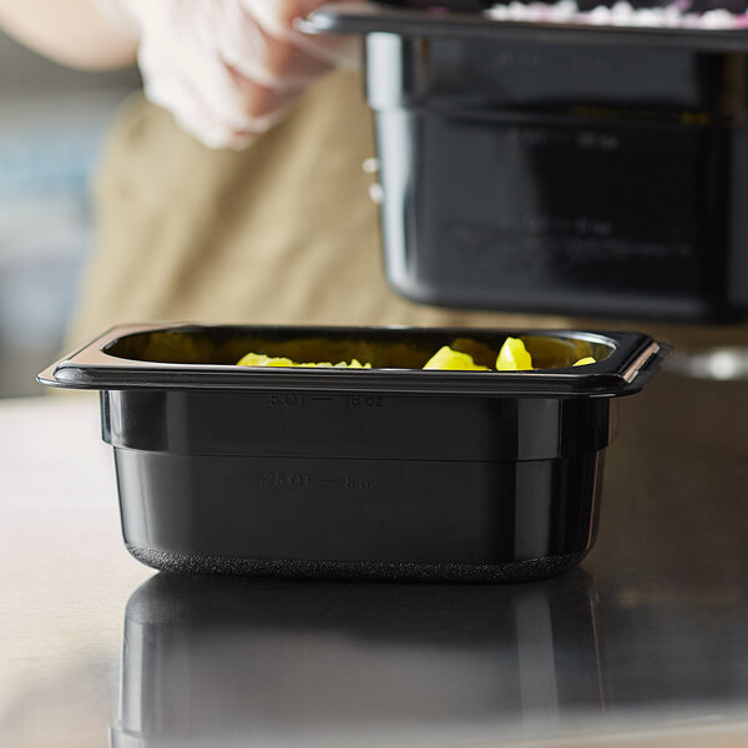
- How long is the black food pan @ x=359, y=449 at its longest point? A rough figure will do.
- 16 centimeters
- Report the depth value at the black food pan @ x=359, y=449. A rough figure will do.
- 55 centimeters
